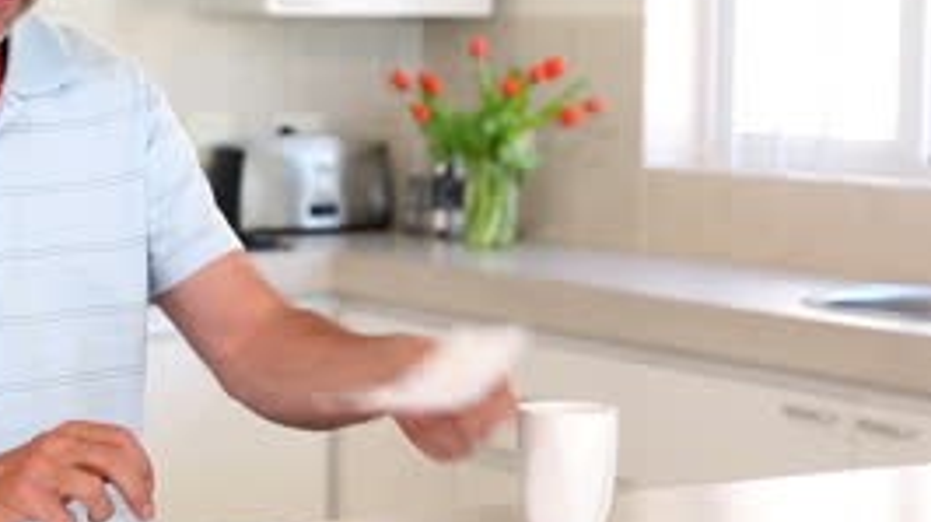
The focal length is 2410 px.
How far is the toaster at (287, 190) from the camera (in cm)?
503.5
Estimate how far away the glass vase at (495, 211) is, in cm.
479.3
